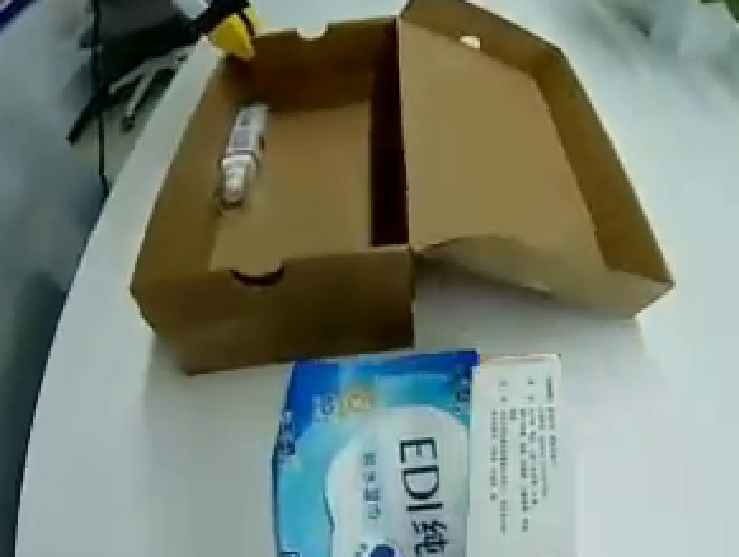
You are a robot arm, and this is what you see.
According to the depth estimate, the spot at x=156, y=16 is 1.793 m from the camera.
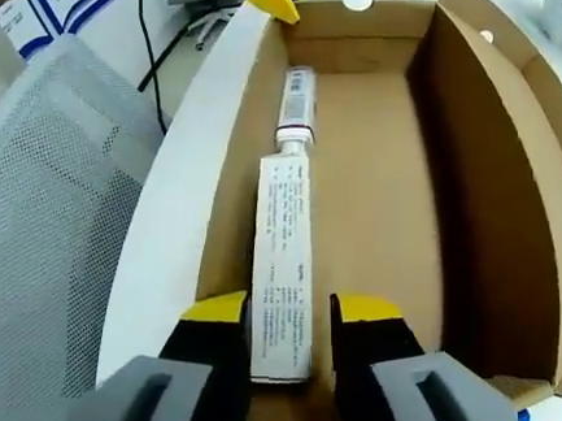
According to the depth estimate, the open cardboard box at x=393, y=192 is 0.193 m from the camera.
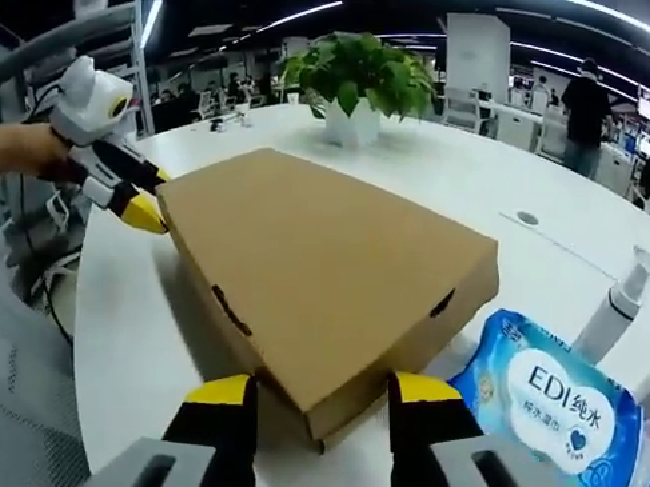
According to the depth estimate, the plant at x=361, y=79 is 0.530 m from the camera.
